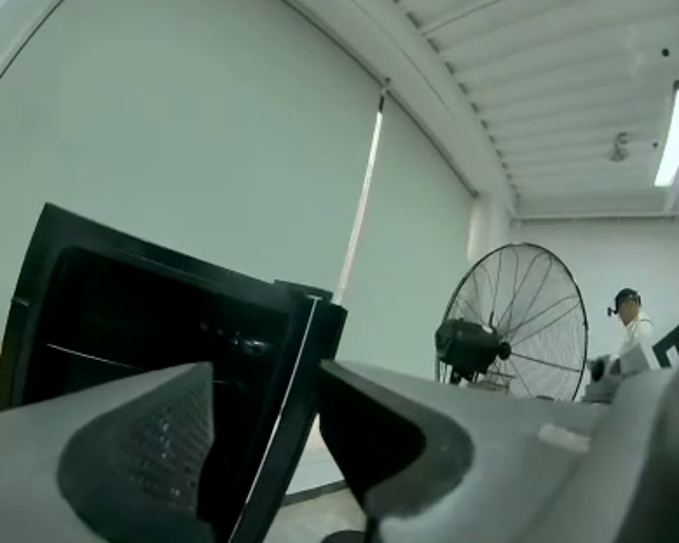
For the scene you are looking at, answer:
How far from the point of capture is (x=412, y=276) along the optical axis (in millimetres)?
1860

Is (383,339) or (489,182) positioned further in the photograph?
(489,182)

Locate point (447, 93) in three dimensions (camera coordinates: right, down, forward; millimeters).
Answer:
(866, -1243, 1697)

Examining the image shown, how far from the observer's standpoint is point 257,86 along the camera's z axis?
0.908 meters

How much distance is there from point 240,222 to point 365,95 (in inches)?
45.33

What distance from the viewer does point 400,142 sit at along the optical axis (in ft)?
5.568

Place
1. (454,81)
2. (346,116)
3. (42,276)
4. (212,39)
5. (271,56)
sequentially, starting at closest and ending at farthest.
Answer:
(42,276) → (212,39) → (271,56) → (346,116) → (454,81)

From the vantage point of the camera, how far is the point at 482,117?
6.517 ft

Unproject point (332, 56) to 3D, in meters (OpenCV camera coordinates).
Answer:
(0.033, -1.194, 1.216)

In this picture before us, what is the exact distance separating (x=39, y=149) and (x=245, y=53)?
91.1 cm

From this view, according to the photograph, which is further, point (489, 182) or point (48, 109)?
point (489, 182)

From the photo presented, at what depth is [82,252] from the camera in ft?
0.602

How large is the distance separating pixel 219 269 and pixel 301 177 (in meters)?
0.922

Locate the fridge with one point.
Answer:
[138,325]

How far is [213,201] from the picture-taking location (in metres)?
0.843

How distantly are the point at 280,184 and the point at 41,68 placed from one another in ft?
3.346

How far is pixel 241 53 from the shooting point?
835mm

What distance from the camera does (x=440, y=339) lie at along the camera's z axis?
3.103ft
